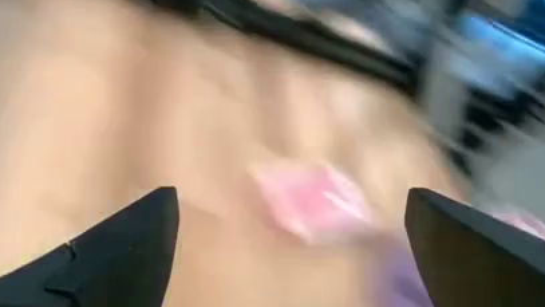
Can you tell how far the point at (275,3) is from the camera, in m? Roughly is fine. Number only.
0.66
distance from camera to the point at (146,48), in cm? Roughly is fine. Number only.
44
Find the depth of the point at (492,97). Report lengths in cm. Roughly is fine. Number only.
74
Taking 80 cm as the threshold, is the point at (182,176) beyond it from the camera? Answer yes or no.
No
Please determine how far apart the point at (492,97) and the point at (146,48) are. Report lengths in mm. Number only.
581
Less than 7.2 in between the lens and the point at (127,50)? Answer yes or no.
No
